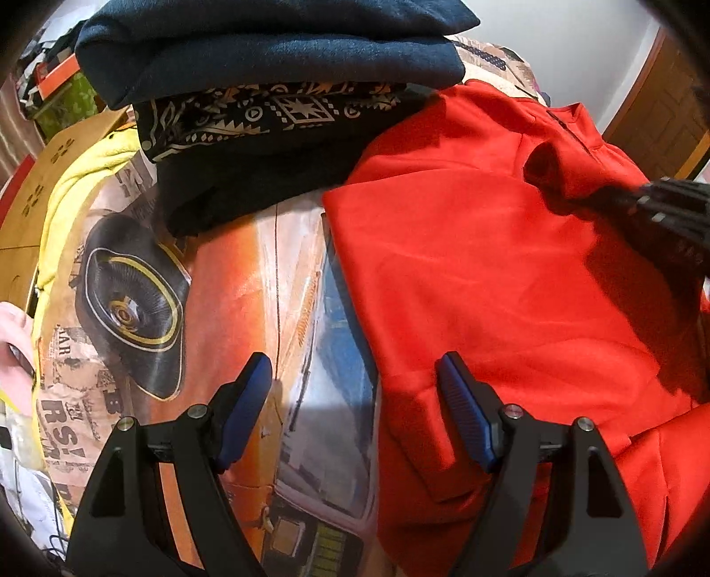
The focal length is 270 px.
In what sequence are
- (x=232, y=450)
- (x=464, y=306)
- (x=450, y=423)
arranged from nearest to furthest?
(x=232, y=450)
(x=450, y=423)
(x=464, y=306)

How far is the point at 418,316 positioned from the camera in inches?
4.71

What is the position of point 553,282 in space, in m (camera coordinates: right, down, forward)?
(0.108, -0.003, 0.121)

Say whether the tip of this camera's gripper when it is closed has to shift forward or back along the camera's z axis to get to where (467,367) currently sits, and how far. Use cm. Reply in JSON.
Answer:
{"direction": "back", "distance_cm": 3.7}

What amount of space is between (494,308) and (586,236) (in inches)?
3.95

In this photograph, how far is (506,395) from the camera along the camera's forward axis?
0.306 feet

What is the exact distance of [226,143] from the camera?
0.503ft

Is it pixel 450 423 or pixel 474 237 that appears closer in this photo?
pixel 450 423

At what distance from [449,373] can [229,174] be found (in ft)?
0.634

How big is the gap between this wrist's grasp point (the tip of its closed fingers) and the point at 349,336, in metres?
0.028

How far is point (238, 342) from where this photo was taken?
16.4 cm

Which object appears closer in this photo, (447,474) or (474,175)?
(447,474)

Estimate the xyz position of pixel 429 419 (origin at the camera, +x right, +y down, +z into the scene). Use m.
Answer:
(0.028, 0.050, 0.092)

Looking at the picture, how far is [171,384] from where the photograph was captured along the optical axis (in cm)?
15.2

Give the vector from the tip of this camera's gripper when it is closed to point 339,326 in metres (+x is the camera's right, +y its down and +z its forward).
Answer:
(-0.010, -0.011, 0.032)

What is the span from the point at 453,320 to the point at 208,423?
0.338 ft

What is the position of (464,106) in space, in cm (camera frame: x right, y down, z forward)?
(8.8, -14.5, 17.1)

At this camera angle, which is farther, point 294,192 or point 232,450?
point 294,192

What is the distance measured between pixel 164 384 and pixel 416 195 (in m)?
0.216

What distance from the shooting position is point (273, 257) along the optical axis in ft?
0.613

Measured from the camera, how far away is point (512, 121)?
0.186m

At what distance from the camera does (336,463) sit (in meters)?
0.126

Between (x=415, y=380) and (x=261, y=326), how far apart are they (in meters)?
0.108

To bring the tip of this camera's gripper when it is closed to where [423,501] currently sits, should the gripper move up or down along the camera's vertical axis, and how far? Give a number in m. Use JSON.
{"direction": "down", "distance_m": 0.055}

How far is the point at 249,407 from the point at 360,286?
0.076 metres

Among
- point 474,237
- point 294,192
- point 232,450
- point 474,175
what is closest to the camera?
point 232,450

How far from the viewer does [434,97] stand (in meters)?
0.158
